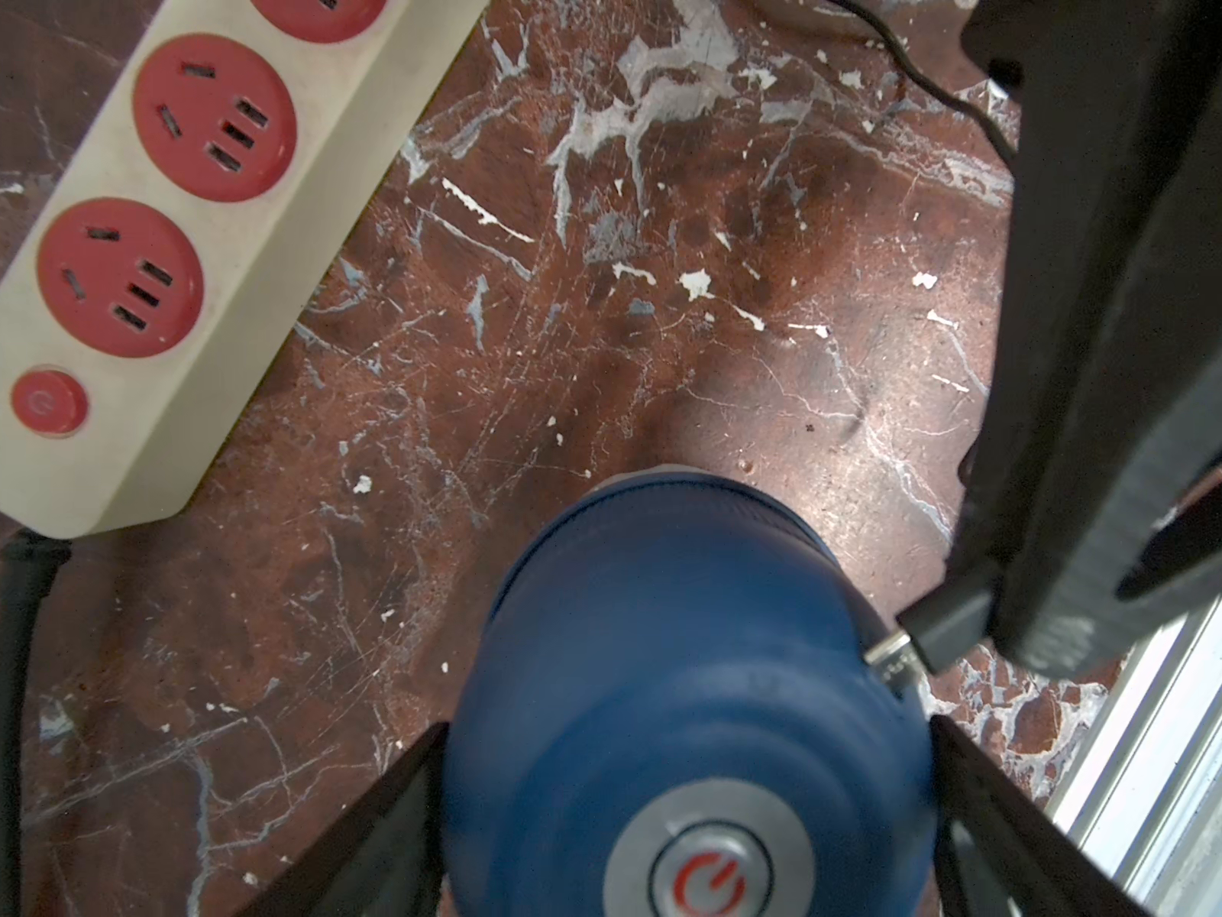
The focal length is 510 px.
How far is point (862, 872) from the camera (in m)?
0.074
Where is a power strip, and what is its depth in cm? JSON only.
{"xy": [325, 182], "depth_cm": 14.0}
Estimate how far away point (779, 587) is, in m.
0.080
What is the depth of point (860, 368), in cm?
18.3
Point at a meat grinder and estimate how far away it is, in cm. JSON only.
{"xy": [667, 675], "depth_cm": 7.0}
